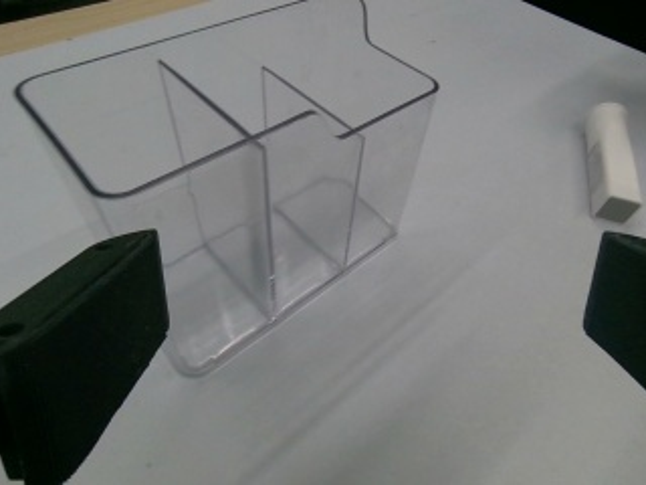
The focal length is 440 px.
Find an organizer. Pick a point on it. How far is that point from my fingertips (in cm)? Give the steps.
Where the fingertips would meet: pixel (384, 271), depth: about 11.4 cm
Organizer: pixel (253, 197), depth: about 12.9 cm
Ahead = object depth - fingertip depth = 12.9 - 11.4 = 1.5 cm
Right of the fingertips: about -3.7 cm
Down from the fingertips: about -2.1 cm
Total distance = sqrt(ahead^2 + right^2 + down^2) = sqrt(1.5^2 + (-3.7)^2 + (-2.1)^2) = 4.5 cm
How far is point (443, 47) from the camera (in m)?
0.37
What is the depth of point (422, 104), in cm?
16.4
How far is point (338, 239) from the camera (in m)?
0.18
